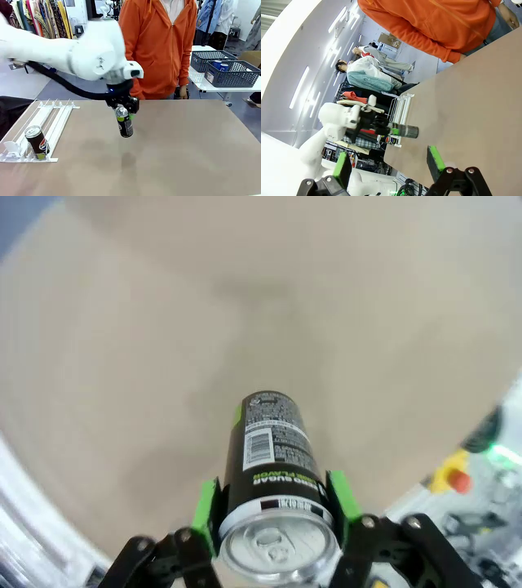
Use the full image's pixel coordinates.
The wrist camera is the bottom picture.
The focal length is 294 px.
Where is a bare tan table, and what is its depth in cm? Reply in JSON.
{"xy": [122, 359], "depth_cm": 29.3}
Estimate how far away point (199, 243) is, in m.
0.275
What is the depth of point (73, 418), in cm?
30.0
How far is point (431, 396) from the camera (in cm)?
34.0
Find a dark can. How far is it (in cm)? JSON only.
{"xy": [270, 441], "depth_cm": 14.8}
